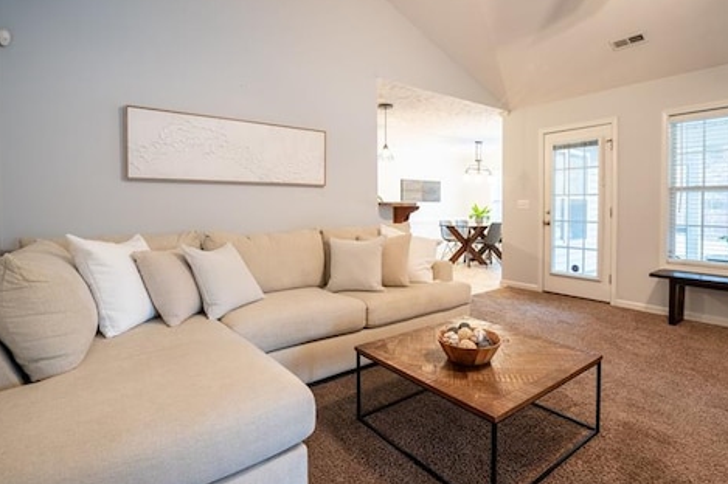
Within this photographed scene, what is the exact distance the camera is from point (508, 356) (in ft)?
5.73

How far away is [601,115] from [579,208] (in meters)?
0.99

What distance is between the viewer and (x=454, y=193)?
891 centimetres

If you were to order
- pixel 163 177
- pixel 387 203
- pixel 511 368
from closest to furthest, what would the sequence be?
pixel 511 368
pixel 163 177
pixel 387 203

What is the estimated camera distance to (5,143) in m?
2.32

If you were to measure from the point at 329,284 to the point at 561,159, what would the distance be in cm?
330

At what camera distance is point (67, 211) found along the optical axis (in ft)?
8.26

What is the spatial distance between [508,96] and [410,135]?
8.40 feet

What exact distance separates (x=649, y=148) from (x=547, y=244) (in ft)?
4.71

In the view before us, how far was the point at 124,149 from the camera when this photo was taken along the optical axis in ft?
8.75

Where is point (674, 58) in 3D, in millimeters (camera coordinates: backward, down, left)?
(-3455, -1603, -2723)

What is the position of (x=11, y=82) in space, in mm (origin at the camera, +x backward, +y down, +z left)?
(-2337, -847, 1879)

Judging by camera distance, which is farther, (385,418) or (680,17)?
(680,17)

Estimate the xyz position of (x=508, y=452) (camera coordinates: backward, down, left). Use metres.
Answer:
(-1.65, 0.89, -0.61)

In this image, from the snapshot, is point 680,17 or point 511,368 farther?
point 680,17

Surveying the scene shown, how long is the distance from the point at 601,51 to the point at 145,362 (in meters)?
4.28

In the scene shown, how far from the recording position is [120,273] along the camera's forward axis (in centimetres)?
194

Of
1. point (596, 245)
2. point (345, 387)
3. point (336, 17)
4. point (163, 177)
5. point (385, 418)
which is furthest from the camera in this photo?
point (596, 245)

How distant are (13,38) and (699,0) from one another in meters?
4.45

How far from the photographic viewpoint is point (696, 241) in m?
3.61

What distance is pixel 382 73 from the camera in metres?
3.82

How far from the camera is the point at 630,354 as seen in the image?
2.73 meters
